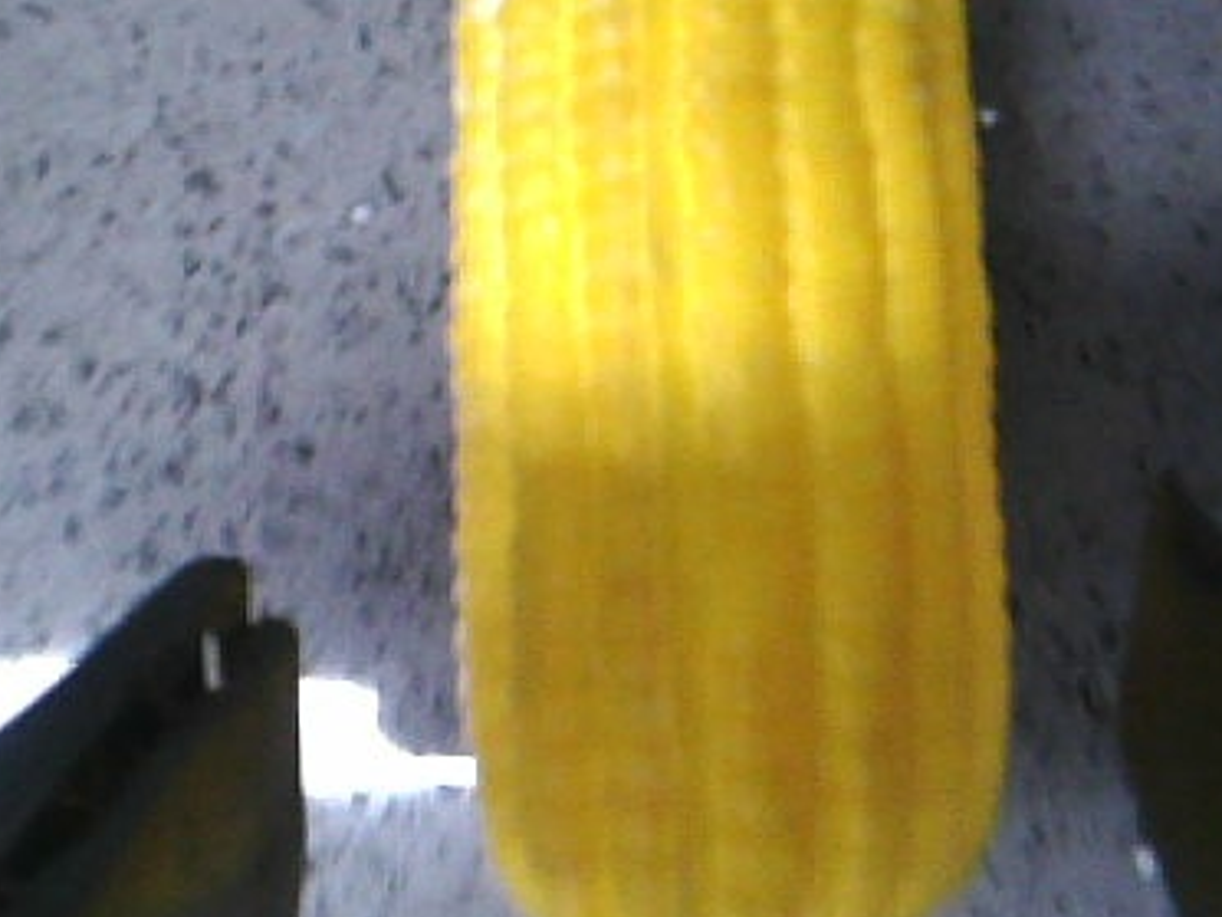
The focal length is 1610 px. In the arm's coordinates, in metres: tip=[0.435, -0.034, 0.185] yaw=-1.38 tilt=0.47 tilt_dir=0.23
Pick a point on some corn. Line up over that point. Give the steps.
Corn: pixel (730, 540)
Spot straight below the gripper: (717, 630)
Error right in the picture ≈ 0.001 m
Error up in the picture ≈ 0.007 m
Picture right, in the arm's axes = (cos(yaw), sin(yaw)) = (cos(-1.38), sin(-1.38)) = (0.190, -0.982)
Picture up, in the arm's axes = (-sin(yaw), cos(yaw)) = (0.982, 0.190)
Move = error right × picture right + error up × picture up = 0.001 × (0.190, -0.982) + 0.007 × (0.982, 0.190) = (0.007, 0.000) m
Goal = tip + move = (0.435, -0.034) + (0.007, 0.000) = (0.442, -0.034) m
Distance to move = √(0.007² + 0.000²) = 0.007 m
Already lined up (within 0.02 m)? 0.007 < 0.02, so yes
